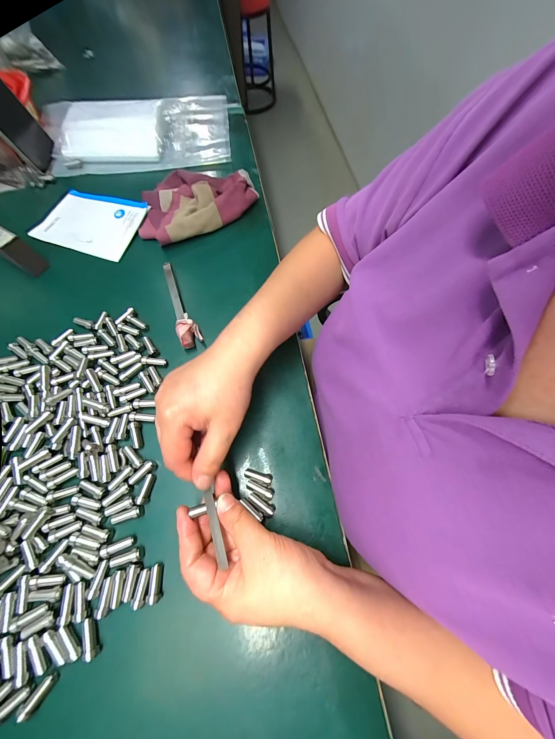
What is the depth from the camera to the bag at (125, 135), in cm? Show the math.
Opposite edges: (51, 139), (229, 129)
Physical span across the view ≈ 30.3 cm
Span in the image = √((229 − 51)² + (139 − 129)²) = 178 px
Focal length ≈ 270 px
Distance from the camera = focal length × physical span / span in the image = 270 × 30.3 / 178 = 46.0 cm
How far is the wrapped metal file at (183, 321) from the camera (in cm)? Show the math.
Opposite edges: (165, 263), (201, 342)
Physical span across the view ≈ 10.8 cm
Span in the image = √((201 − 165)² + (342 − 263)²) = 87 px
Distance from the camera = focal length × physical span / span in the image = 270 × 10.8 / 87 = 33.5 cm
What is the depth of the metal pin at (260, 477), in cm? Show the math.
Opposite edges: (244, 473), (272, 481)
Physical span across the view ≈ 2.9 cm
Span in the image = √((272 − 244)² + (481 − 473)²) = 29 px
Distance from the camera = focal length × physical span / span in the image = 270 × 2.9 / 29 = 27.0 cm
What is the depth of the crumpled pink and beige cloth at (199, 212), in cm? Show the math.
Opposite edges: (138, 230), (258, 194)
Physical span across the view ≈ 18.3 cm
Span in the image = √((258 − 138)² + (230 − 194)²) = 125 px
Distance from the camera = focal length × physical span / span in the image = 270 × 18.3 / 125 = 39.5 cm
